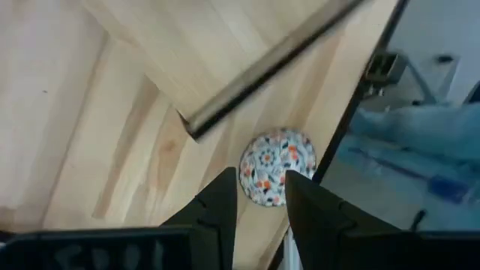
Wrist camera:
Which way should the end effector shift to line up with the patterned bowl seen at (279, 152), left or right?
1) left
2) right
2) right
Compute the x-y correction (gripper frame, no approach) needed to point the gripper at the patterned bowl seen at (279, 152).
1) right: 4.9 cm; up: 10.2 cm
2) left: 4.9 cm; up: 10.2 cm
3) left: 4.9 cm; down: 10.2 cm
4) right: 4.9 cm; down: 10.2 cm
4) right: 4.9 cm; down: 10.2 cm
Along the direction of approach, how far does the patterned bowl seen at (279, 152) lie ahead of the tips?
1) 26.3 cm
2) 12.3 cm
1) 26.3 cm
